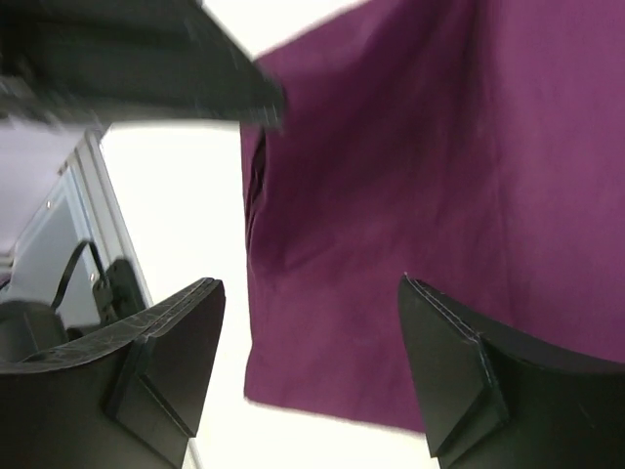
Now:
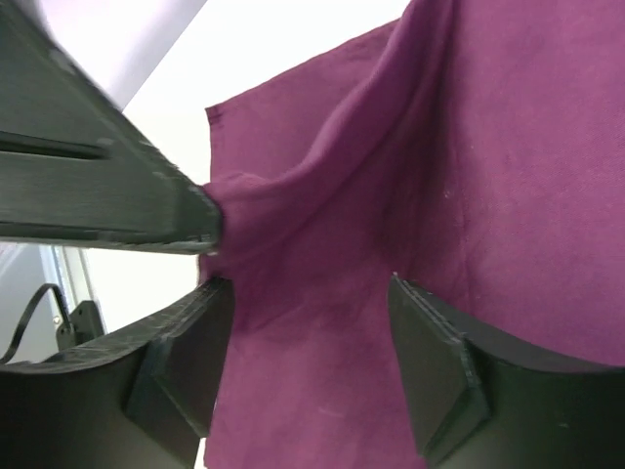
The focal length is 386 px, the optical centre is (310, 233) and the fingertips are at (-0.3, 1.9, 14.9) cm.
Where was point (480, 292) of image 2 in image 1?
[514, 217]
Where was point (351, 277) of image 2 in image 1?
[381, 218]
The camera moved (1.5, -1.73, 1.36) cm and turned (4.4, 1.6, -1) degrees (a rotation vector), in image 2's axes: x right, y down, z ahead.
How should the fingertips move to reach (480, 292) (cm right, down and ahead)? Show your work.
Match in image 1: (514, 217)
Lens distortion: small
Corrected for the turn = (514, 217) rotated by (-4.4, -1.6, 1) degrees = (500, 250)
Shift in y = 250 - 292 = -42 px
Pixels from centre = 250 - 233 = 17 px
Depth = (focal length * move down - pixels from centre * move ahead) / shift = (386 * (-1.73) - 17 * 1.36) / (-42) = (-667.78 - 23.12) / (-42) = -690.9 / (-42) = 16.4 cm
Right of the camera ~ 7.4 cm
Down from the camera ~ 2.6 cm
Offset = (right, down, depth) - fingertips = (7.4, 2.6, 16.4) - (-0.3, 1.9, 14.9) = (7.7, 0.7, 1.5) cm
Between the fingers? no
